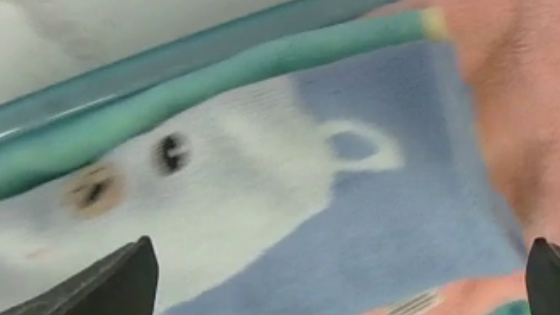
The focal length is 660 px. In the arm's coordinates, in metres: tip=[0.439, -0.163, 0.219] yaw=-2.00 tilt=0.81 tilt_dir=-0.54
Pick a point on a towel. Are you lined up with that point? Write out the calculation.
Towel: pixel (318, 195)
Going straight down, the gripper lands at: (310, 206)
Error right in the picture ~ 0.003 m
Error up in the picture ~ 0.003 m
Picture right, in the arm's axes = (cos(yaw), sin(yaw)) = (cos(-2.00), sin(-2.00)) = (-0.416, -0.909)
Picture up, in the arm's axes = (-sin(yaw), cos(yaw)) = (0.909, -0.416)
Move = error right * picture right + error up * picture up = 0.003 * (-0.416, -0.909) + 0.003 * (0.909, -0.416) = (0.001, -0.004) m
Goal = tip + move = (0.439, -0.163) + (0.001, -0.004) = (0.440, -0.167) m
Distance to move = sqrt(0.001**2 + (-0.004)**2) = 0.004 m
Lined up (within 0.02 m)? 0.004 < 0.02, so yes
